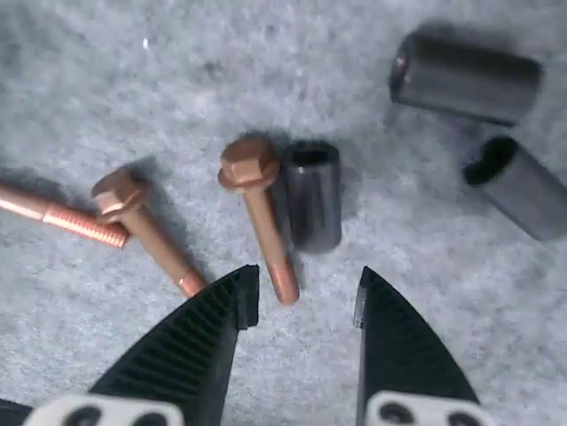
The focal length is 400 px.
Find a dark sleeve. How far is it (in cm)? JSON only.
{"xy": [312, 196], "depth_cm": 12.4}
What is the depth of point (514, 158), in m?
0.114
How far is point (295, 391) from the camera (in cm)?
22.1
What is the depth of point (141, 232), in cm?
14.3
